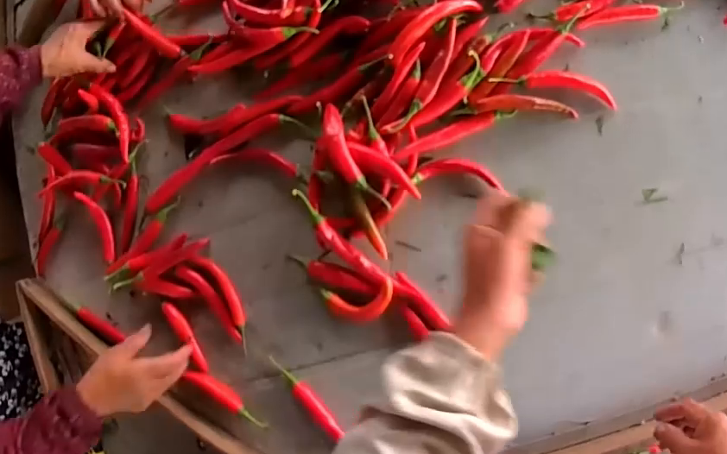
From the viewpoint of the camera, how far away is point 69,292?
29.17 inches

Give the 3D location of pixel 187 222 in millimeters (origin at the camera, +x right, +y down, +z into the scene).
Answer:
(-234, -7, 680)

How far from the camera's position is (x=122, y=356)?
58.4cm

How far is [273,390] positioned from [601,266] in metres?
0.443

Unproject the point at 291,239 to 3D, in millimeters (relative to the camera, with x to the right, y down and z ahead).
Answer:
(-90, 16, 662)

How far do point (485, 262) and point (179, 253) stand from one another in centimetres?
41.7

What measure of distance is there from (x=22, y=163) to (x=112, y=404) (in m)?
0.467

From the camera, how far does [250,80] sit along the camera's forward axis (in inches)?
26.30

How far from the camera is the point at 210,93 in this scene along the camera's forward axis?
69.4cm

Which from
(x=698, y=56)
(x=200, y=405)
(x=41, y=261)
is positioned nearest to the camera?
(x=698, y=56)

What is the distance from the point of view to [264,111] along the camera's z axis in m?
0.655

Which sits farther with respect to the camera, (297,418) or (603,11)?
(297,418)

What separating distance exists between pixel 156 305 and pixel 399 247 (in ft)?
1.161

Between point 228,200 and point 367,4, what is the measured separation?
303 mm

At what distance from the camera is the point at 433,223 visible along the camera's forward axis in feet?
2.045

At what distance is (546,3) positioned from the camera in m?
0.588

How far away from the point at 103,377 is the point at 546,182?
57.9 cm

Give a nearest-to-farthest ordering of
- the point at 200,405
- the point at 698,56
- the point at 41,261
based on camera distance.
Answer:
the point at 698,56, the point at 200,405, the point at 41,261

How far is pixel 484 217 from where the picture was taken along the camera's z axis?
46.5cm

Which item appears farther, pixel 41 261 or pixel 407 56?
pixel 41 261

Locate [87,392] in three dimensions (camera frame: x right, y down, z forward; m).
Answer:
(-0.345, 0.195, 0.567)

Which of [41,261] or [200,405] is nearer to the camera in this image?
[200,405]

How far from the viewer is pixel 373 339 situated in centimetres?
63.2
